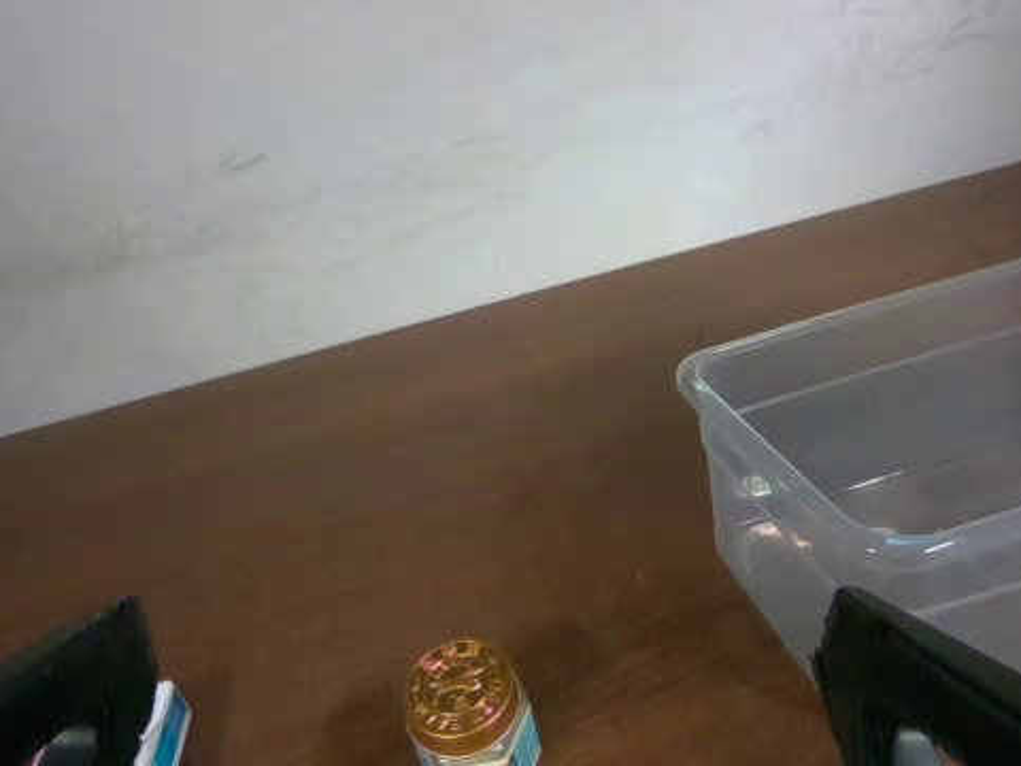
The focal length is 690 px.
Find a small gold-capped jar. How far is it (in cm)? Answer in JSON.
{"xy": [471, 720], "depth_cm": 21.6}
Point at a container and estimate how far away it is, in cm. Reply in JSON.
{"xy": [939, 424], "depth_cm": 33.8}
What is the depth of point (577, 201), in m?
0.613
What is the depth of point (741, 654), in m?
0.277
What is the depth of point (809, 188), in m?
0.659
